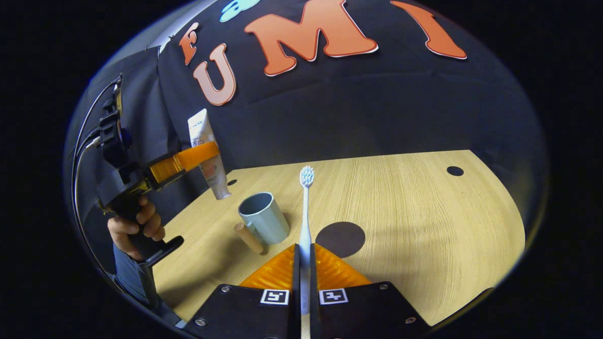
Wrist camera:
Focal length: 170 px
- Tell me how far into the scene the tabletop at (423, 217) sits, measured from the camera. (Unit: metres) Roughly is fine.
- 0.23m.
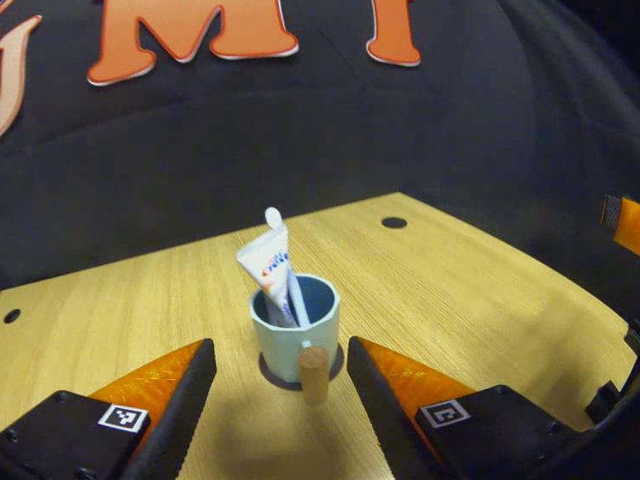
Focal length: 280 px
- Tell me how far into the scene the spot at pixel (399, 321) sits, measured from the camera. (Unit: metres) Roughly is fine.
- 0.34m.
